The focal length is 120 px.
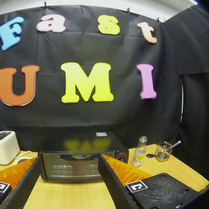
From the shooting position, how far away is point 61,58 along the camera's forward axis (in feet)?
2.305

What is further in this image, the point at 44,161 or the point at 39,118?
the point at 39,118

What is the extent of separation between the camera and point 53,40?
672 millimetres

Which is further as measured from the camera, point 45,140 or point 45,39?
point 45,39

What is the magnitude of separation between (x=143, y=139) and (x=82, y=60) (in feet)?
2.111

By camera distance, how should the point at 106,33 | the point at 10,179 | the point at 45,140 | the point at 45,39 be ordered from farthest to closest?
the point at 106,33 > the point at 45,39 > the point at 45,140 > the point at 10,179

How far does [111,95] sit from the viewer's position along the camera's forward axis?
78.8 centimetres

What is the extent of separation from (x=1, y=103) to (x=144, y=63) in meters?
1.075

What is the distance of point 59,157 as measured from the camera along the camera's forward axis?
34.5 centimetres

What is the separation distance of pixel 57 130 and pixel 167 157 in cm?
68.8

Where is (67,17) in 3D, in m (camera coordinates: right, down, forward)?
(-0.224, -0.792, 0.691)

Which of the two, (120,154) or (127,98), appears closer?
(120,154)

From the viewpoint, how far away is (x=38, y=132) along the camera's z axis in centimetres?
64.1

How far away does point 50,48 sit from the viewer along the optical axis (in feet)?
2.202

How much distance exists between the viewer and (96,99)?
75.7cm

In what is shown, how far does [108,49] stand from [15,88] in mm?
715

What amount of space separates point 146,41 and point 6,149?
130.9 centimetres

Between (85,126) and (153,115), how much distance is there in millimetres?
529

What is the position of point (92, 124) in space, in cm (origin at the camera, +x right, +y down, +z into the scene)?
(-7.1, 14.0, 74.0)

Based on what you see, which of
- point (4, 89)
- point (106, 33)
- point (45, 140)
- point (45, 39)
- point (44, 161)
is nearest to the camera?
point (44, 161)

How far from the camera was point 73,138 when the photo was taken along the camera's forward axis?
1.622 feet

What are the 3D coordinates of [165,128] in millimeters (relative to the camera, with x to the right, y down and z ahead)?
(532, 219, 923)

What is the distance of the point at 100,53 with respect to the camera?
0.789m
